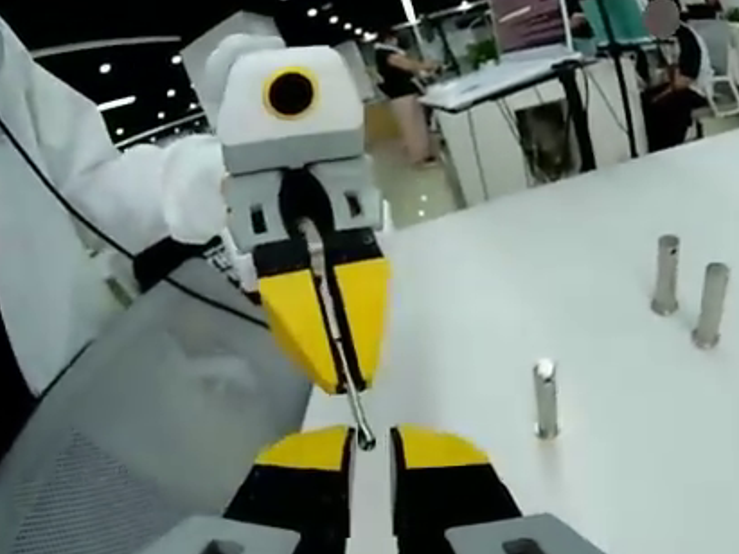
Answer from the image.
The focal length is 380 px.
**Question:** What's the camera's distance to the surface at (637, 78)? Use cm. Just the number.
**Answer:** 153.9

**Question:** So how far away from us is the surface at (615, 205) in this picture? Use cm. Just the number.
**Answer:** 41.4

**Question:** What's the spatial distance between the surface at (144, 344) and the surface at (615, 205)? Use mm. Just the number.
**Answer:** 544

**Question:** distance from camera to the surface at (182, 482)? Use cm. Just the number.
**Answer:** 23.4

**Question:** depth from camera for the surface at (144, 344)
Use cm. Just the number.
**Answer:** 27.2

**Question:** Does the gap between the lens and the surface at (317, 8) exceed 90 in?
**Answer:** Yes.

